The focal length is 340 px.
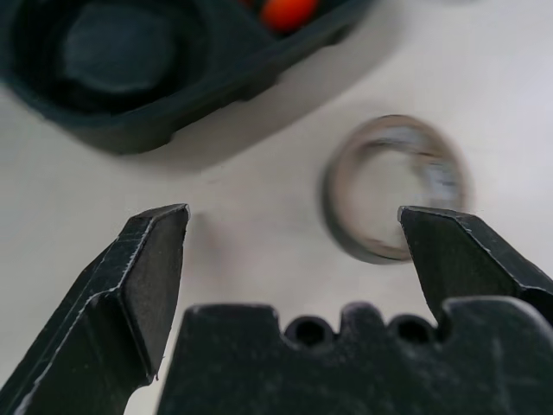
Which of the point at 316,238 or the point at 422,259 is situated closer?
the point at 422,259

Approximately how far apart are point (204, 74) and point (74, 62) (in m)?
0.039

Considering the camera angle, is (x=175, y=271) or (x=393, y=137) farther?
(x=393, y=137)

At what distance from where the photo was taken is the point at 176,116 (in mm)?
96

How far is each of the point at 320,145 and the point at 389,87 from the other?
3.4cm

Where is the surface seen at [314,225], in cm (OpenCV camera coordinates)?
(1.4, 0.7, 11.7)

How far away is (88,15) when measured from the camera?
105 millimetres

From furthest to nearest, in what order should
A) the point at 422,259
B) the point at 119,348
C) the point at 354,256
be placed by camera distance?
the point at 354,256 > the point at 422,259 > the point at 119,348

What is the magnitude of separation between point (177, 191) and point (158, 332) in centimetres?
4.9

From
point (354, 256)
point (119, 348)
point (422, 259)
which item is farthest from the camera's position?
point (354, 256)

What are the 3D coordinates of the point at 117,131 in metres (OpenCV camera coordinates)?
(-0.042, -0.020, 0.091)

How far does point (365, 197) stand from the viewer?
116 mm

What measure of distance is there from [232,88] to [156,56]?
1.03 inches

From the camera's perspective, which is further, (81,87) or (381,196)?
(381,196)

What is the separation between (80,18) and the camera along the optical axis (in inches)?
4.11

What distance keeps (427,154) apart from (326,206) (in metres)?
0.041

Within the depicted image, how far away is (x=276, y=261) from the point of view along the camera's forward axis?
109mm

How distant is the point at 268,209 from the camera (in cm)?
11.5

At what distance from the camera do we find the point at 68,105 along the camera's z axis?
0.095m

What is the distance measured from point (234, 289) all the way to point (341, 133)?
6.7 centimetres

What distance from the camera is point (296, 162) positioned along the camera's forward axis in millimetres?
121

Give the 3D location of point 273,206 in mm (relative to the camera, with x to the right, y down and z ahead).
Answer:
(0, 0, 115)

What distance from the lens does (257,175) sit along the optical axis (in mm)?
117
